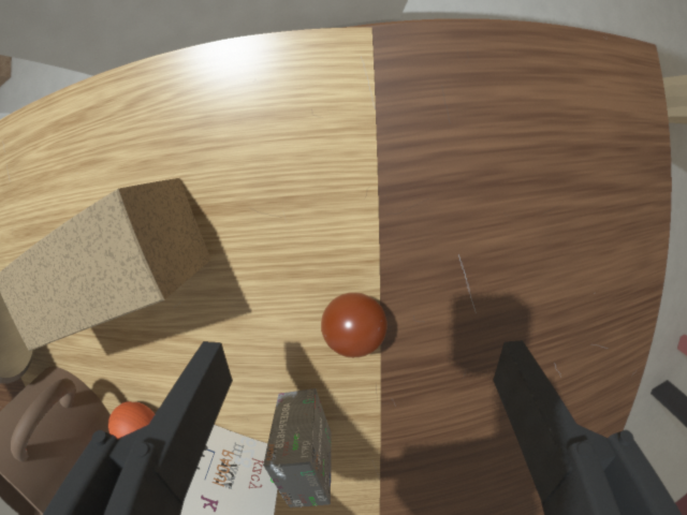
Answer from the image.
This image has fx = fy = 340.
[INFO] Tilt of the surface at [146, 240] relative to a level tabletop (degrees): 90
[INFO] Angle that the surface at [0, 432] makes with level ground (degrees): 90
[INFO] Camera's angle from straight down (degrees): 16
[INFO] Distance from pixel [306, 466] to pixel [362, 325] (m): 0.069
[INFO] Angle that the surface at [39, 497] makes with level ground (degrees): 90
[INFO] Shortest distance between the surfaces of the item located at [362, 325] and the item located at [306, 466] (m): 0.038
